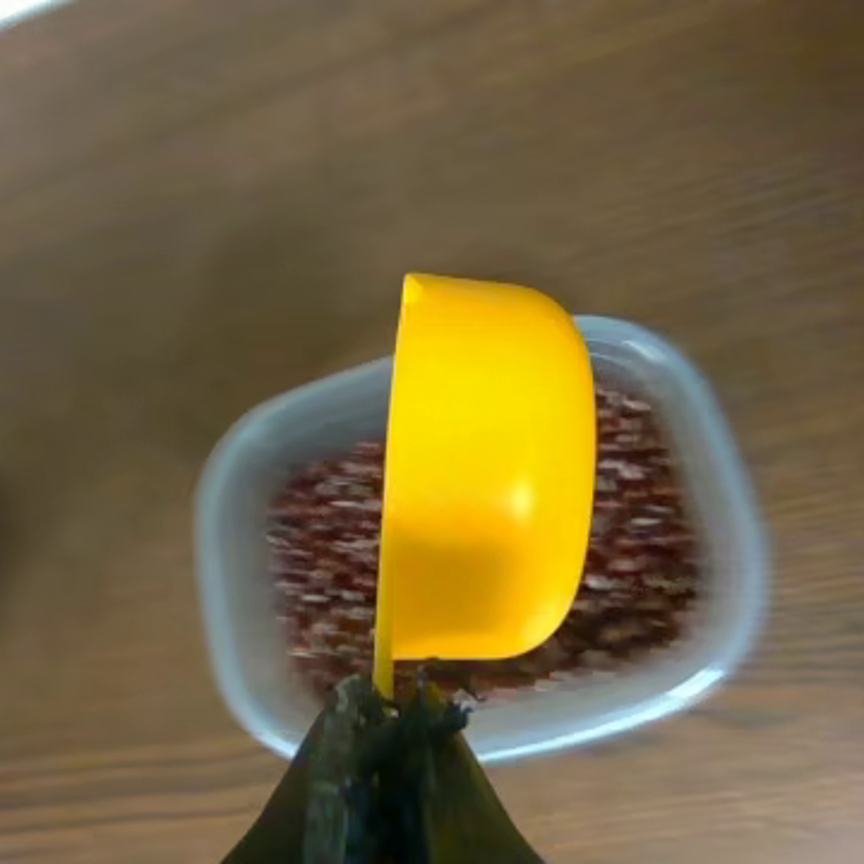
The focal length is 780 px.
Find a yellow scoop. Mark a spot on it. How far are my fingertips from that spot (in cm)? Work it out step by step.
Where the fingertips would meet: at (392, 717), depth ≈ 9.5 cm
Yellow scoop: at (493, 433), depth ≈ 10.7 cm
Ahead = object depth − fingertip depth = 10.7 − 9.5 = 1.2 cm
Right of the fingertips ≈ 1.4 cm
Down from the fingertips ≈ -3.5 cm
Straight-line distance = √(ahead² + right² + down²) = √(1.2² + 1.4² + (-3.5)²) = 4.0 cm
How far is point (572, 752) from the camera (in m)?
0.272
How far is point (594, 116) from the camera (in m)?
0.332
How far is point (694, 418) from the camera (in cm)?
21.7
